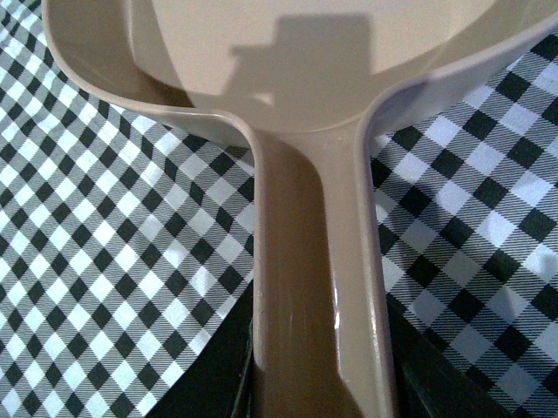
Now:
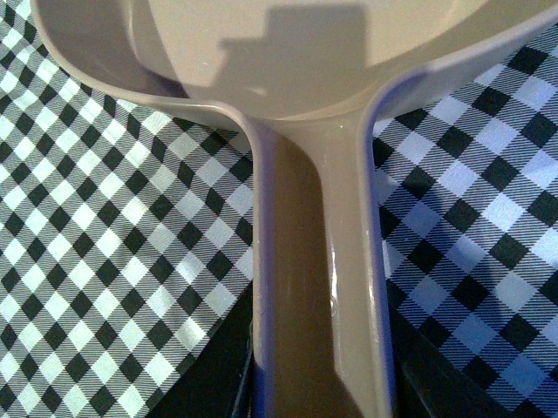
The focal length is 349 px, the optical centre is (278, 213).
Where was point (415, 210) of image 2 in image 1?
[412, 227]
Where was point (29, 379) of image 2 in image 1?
[53, 386]
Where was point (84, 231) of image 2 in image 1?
[103, 246]
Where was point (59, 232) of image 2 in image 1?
[81, 247]
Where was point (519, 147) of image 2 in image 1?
[507, 168]
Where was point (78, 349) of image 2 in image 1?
[99, 358]
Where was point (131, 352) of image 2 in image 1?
[148, 361]
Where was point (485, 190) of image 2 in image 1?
[477, 208]
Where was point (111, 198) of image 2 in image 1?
[128, 215]
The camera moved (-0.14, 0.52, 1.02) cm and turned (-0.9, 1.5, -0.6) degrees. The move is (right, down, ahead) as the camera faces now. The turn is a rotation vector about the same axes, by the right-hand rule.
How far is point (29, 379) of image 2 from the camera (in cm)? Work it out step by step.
Match in image 1: (53, 386)
Lens distortion: small
Without the rotation = (53, 386) rotated by (0.9, -1.5, 0.6) degrees = (40, 380)
Disparity in x = 40 - 29 = 11 px
Pixels from centre = 40 - 278 = -238 px
Depth = (focal length · move right - pixels from centre · move ahead) / disparity = (349 · (-0.14) - (-238) · 1.02) / 11 = (-48.86 - (-242.76)) / 11 = 193.9 / 11 = 17.6 cm
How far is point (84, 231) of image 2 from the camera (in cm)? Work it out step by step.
Match in image 1: (103, 246)
Lens distortion: small
Without the rotation = (103, 246) rotated by (0.9, -1.5, 0.6) degrees = (91, 239)
Disparity in y = 239 - 231 = 8 px, too small to triangulate
Estimated depth ≈ 17.5 cm
